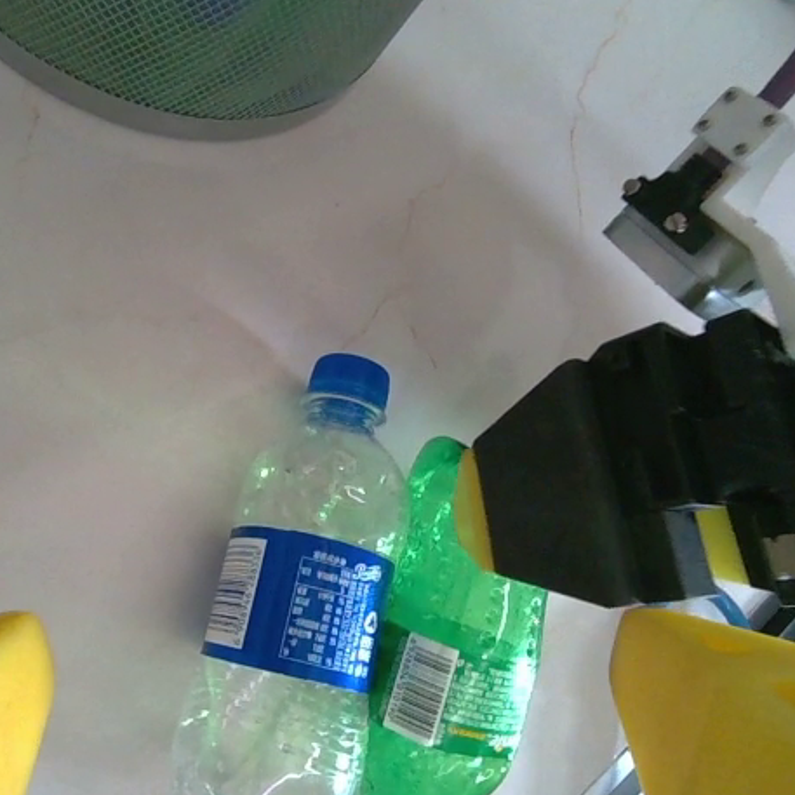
- How far does the hand need to go straight ahead to be even with the blue label near (301, 594)?
A: 8.8 cm B: 6.0 cm
- A
- How much should the hand move in the plane perpendicular to the gripper's axis to point right at the bottle near (270, 736)?
A: 1.6 cm left; 10.5 cm up B: 1.6 cm left; 10.5 cm down
- B
- Do I correct left or right to get aligned with the blue cap near (355, 376)?
A: right B: left
- A
- What's the approach distance from the fingertips to the bottle near (270, 736)?
A: 10.2 cm B: 4.3 cm C: 15.8 cm D: 6.6 cm
- D
- How far across, left or right, is the blue label near (301, 594) from the jaws?
- 0.7 cm left
